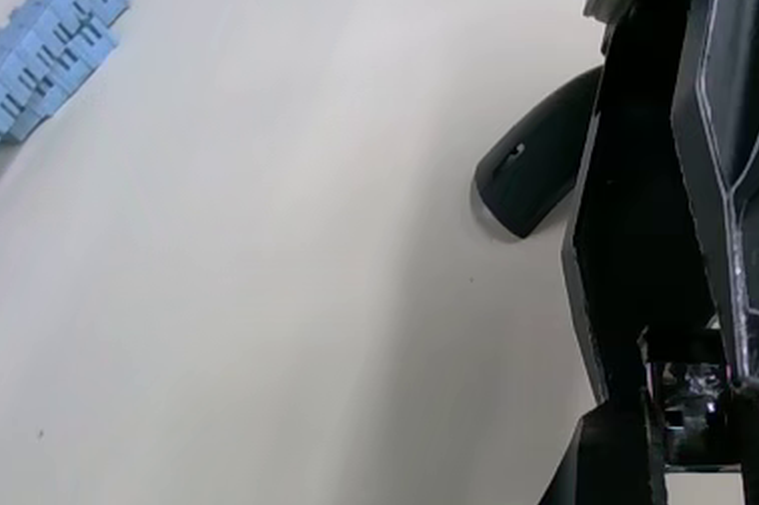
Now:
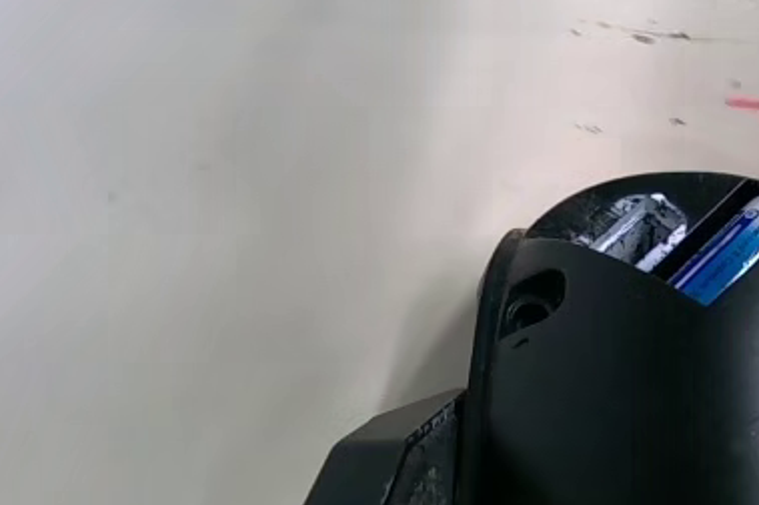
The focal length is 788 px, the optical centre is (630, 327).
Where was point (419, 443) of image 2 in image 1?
on the gripper
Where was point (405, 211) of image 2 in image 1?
hidden
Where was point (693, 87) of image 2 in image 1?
out of view
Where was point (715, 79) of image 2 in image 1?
out of view
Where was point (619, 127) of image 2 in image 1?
out of view
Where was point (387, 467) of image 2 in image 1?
on the gripper
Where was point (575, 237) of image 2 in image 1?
on the gripper
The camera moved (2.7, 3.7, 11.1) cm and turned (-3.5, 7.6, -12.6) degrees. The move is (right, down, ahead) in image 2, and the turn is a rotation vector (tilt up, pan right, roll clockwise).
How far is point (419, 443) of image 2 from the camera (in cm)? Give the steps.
In image 1: it moves with the camera, so can't triangulate
Depth: about 7.7 cm
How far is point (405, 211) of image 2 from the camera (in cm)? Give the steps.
In image 1: hidden, so can't triangulate
Depth: about 14.4 cm
